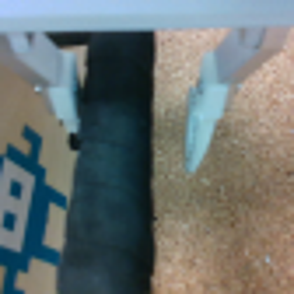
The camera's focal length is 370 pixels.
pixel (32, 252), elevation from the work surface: 9.3 cm
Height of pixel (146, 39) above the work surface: 14.8 cm
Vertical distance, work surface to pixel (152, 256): 14.1 cm
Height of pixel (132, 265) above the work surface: 15.0 cm
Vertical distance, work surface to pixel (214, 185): 0.0 cm
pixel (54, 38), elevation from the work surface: 14.0 cm
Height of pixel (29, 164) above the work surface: 11.0 cm
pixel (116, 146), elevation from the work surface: 15.4 cm
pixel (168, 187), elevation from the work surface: 0.0 cm
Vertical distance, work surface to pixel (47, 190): 9.0 cm
